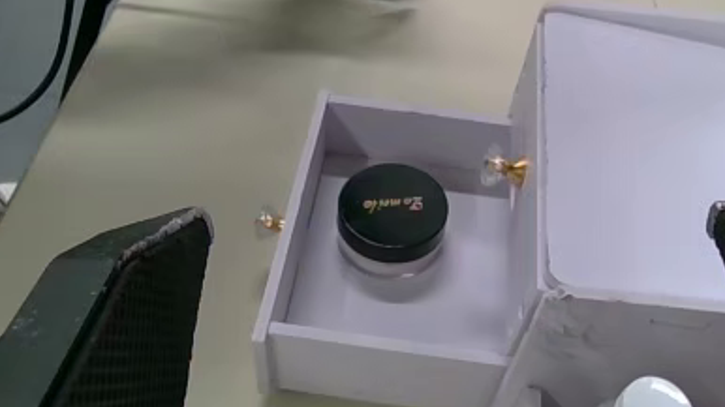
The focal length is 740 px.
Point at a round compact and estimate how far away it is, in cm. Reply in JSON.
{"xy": [391, 216], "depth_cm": 33.9}
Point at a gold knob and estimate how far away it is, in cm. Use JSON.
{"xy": [496, 167], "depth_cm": 29.8}
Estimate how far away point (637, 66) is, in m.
0.299
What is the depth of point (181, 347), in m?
0.089
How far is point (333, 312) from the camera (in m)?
0.337
